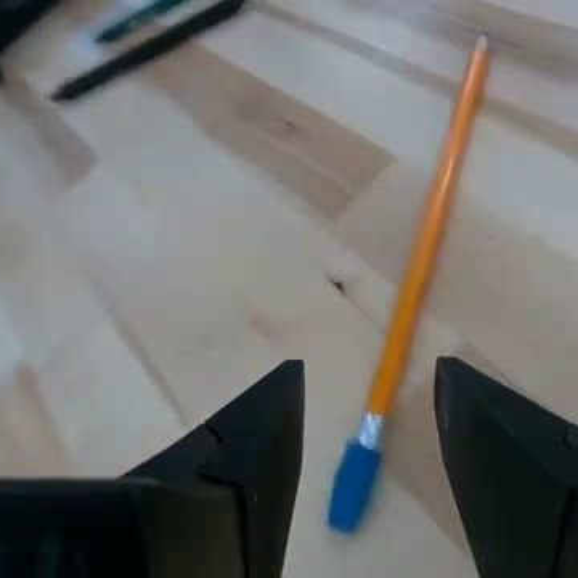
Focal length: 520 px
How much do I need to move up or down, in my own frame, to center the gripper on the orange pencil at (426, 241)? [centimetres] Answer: 0.9 cm up
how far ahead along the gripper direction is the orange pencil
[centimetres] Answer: 8.6 cm
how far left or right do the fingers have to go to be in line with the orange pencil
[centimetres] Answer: 2.6 cm to the right
